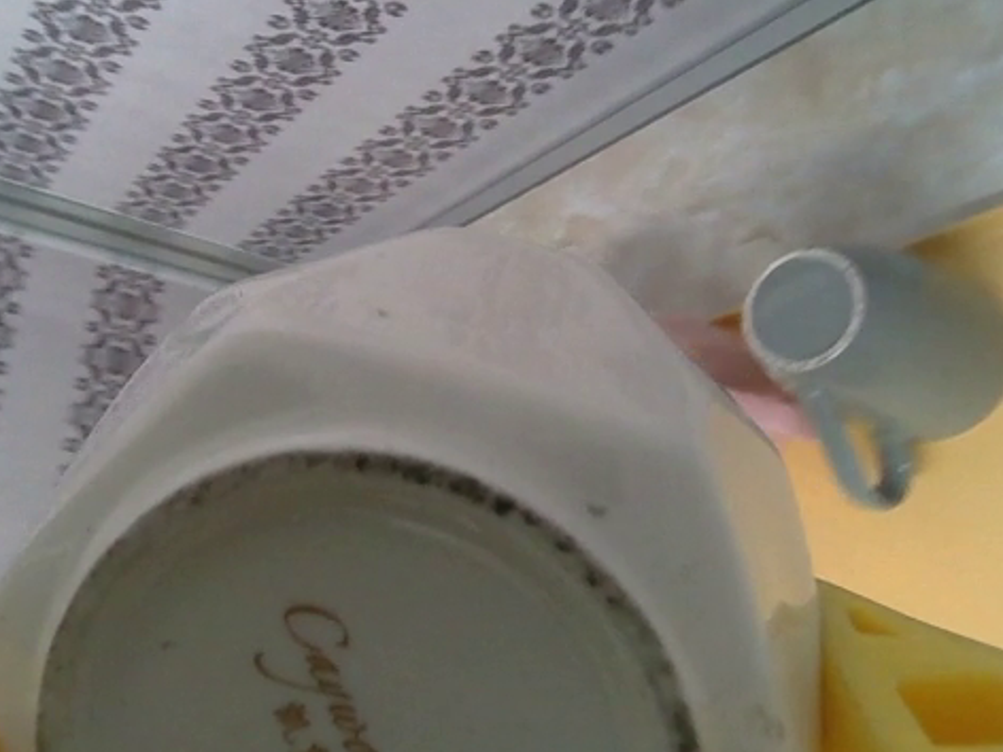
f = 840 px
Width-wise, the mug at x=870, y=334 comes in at 8.1 centimetres.
